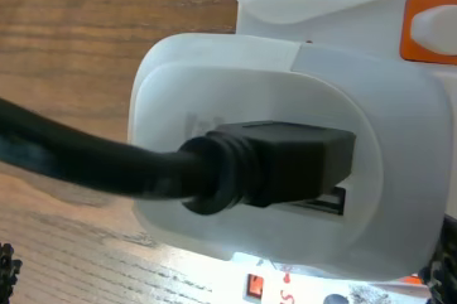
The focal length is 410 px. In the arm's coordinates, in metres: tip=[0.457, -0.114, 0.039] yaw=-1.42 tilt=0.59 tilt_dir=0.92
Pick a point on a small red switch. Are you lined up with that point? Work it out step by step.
Small red switch: at (254, 285)
Spot straight below the gripper: (197, 263)
Error right in the image ≈ 0.005 m
Error up in the image ≈ -0.015 m
Image right, in the arm's axes = (cos(yaw), sin(yaw)) = (cos(-1.42), sin(-1.42)) = (0.150, -0.989)
Image up, in the arm's axes = (-sin(yaw), cos(yaw)) = (0.989, 0.150)
Move = error right · image right + error up · image up = 0.005 · (0.150, -0.989) + (-0.015) · (0.989, 0.150) = (-0.014, -0.007) m
New position = tip + move = (0.457, -0.114) + (-0.014, -0.007) = (0.443, -0.121) m
Length of the move = √((-0.014)² + (-0.007)²) = 0.016 m
Lined up (within 0.02 m)? 0.016 < 0.02, so yes
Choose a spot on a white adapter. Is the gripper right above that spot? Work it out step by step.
White adapter: at (414, 153)
Spot straight below the gripper: (197, 263)
Error right in the image ≈ 0.044 m
Error up in the image ≈ 0.028 m
Image right, in the arm's axes = (cos(yaw), sin(yaw)) = (cos(-1.42), sin(-1.42)) = (0.150, -0.989)
Image up, in the arm's axes = (-sin(yaw), cos(yaw)) = (0.989, 0.150)
Move = error right · image right + error up · image up = 0.044 · (0.150, -0.989) + 0.028 · (0.989, 0.150) = (0.034, -0.039) m
New position = tip + move = (0.457, -0.114) + (0.034, -0.039) = (0.491, -0.153) m
Length of the move = √(0.034² + (-0.039)²) = 0.052 m
Lined up (within 0.02 m)? 0.052 ≥ 0.02, so no
